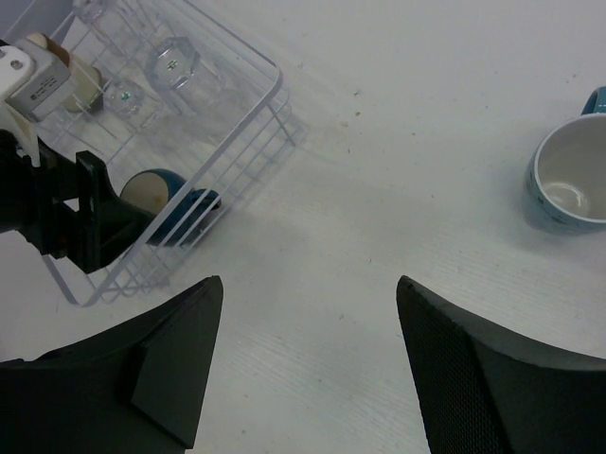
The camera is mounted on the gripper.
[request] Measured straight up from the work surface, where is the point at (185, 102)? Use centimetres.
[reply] ~7.5 cm.
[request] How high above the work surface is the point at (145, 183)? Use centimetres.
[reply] ~8.4 cm.
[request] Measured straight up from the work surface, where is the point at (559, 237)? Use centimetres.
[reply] ~0.0 cm.
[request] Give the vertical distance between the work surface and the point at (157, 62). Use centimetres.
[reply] ~10.7 cm.
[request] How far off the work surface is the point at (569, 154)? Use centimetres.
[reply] ~4.5 cm.
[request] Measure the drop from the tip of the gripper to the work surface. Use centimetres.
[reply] ~24.2 cm.
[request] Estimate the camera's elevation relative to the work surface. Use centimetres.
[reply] ~38.3 cm.
